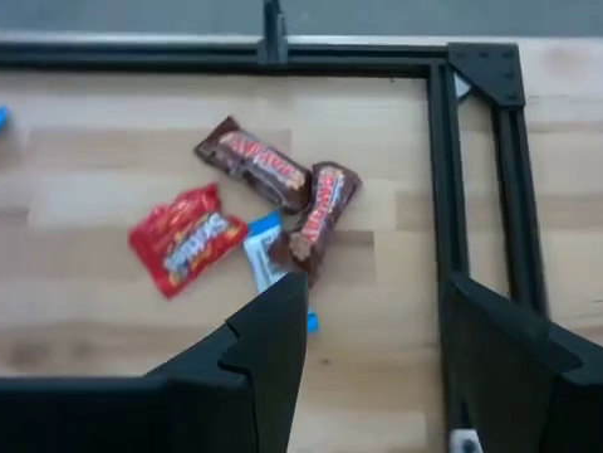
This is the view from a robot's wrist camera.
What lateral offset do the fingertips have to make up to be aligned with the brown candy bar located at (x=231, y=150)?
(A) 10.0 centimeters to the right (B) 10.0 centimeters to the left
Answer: B
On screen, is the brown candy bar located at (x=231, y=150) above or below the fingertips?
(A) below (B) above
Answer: B
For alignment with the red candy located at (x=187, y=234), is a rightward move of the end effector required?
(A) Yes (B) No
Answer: B
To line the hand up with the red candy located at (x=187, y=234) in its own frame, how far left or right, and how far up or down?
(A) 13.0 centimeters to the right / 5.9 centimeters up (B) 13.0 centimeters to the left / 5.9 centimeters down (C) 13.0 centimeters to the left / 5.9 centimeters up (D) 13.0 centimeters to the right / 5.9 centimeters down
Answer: B
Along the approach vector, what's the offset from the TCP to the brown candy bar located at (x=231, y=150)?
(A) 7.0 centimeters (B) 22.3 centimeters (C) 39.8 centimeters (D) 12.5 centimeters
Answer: B
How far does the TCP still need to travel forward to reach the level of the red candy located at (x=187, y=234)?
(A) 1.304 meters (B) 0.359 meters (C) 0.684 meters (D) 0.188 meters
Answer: D
